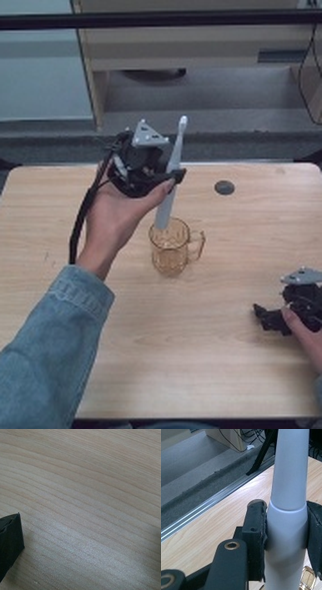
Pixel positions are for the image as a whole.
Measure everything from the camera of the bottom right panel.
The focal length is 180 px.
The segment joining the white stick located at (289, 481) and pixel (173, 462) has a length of 1.798 metres.
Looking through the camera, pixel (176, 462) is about 1.717 metres away.
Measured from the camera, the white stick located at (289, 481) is 0.080 metres away.
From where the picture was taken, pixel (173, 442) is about 1.280 metres away.
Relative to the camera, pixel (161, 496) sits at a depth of 1.450 metres.
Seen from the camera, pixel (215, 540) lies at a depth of 0.403 metres.
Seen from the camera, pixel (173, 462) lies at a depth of 1.717 metres.
